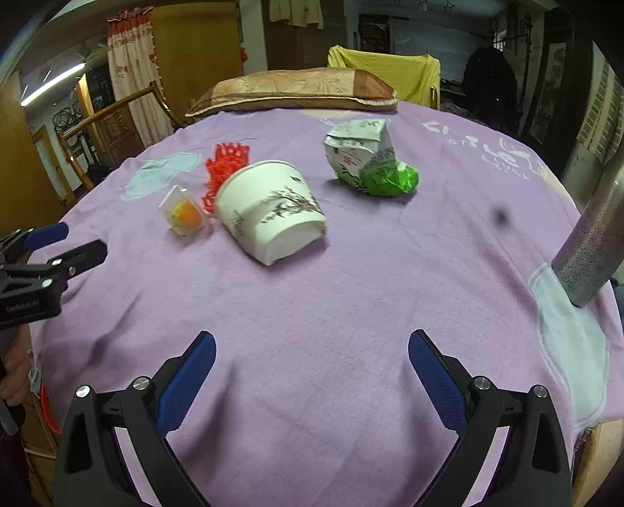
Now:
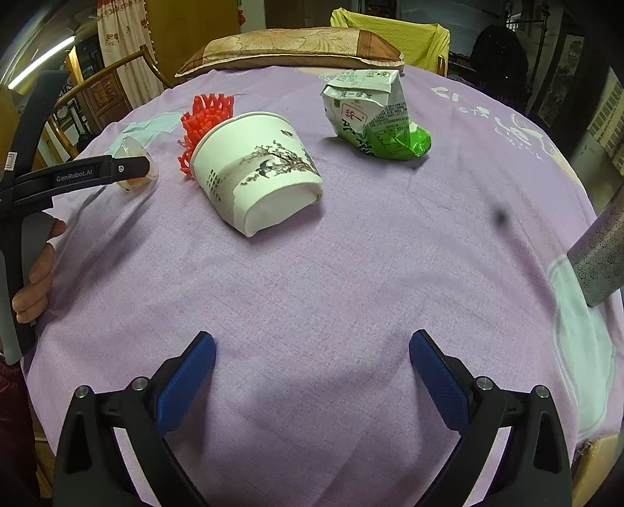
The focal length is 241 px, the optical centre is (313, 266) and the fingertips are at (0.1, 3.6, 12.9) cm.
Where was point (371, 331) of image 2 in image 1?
[368, 336]
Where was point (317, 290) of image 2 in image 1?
[324, 306]
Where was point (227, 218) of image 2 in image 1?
[249, 250]
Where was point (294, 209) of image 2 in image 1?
[304, 243]
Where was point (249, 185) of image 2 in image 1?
[268, 223]
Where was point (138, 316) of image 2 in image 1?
[173, 330]
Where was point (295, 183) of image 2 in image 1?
[305, 221]
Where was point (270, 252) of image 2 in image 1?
[286, 277]
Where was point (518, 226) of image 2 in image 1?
[497, 245]
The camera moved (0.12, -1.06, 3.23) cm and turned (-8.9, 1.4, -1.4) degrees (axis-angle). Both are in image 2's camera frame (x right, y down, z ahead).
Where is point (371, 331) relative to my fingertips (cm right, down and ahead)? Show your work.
Same point in image 1: (368, 336)
Lens distortion: small
Without the rotation = (368, 336) rotated by (8.9, -1.4, 1.4) degrees = (359, 298)
Parallax in y = 298 - 331 = -33 px
Pixels from centre = 298 - 266 = 32 px
Depth = (focal length * move down - pixels from centre * move ahead) / parallax = (241 * (-1.06) - 32 * 3.23) / (-33) = (-255.46 - 103.36) / (-33) = -358.82 / (-33) = 10.9 cm
Right of the camera ~ 2.7 cm
Down from the camera ~ 3.1 cm
From the fingertips = (right, down, depth) - fingertips = (2.7, 3.1, 10.9) - (0.1, 3.6, 12.9) = (2.6, -0.5, -2.0) cm
Would closing now pinch that exact spot? maybe
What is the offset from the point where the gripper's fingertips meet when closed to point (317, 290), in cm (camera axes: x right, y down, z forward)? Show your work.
Same point in image 1: (324, 306)
Lens distortion: small
Without the rotation = (324, 306) rotated by (8.9, -1.4, 1.4) degrees = (317, 268)
Parallax in y = 268 - 290 = -22 px
Pixels from centre = 268 - 266 = 2 px
Depth = (focal length * move down - pixels from centre * move ahead) / parallax = (241 * (-1.06) - 2 * 3.23) / (-22) = (-255.46 - 6.46) / (-22) = -261.92 / (-22) = 11.9 cm
Right of the camera = (x - centre x) * depth / focal length = (317 - 313) * 11.9 / 241 = 0.2 cm
Down from the camera = (y - centre y) * depth / focal length = (290 - 266) * 11.9 / 241 = 1.2 cm
From the fingertips = (right, down, depth) - fingertips = (0.2, 1.2, 11.9) - (0.1, 3.6, 12.9) = (0.1, -2.4, -1.0) cm
Would closing now pinch that exact spot? no
